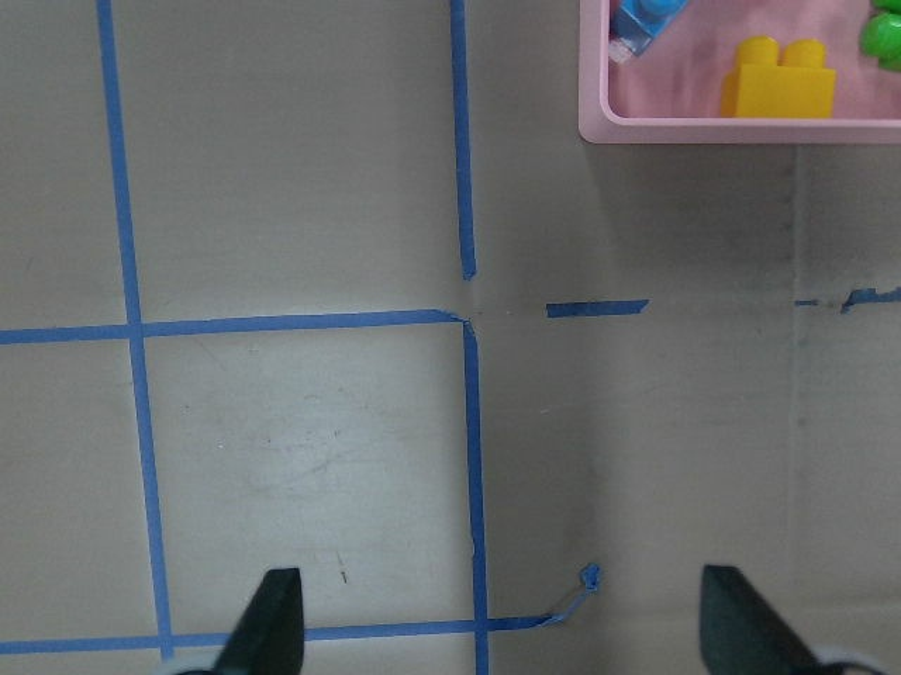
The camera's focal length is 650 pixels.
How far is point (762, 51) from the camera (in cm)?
42.9
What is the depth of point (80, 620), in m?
0.50
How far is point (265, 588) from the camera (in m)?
0.13
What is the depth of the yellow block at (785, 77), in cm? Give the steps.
True span ≈ 7.0 cm
Edge pixels: (725, 75), (836, 79)
Span in pixels = sqrt((836 - 725)^2 + (79 - 75)^2) = 111 px
Distance from the camera = focal length * true span / span in pixels = 650 * 7.0 / 111 = 41.0 cm
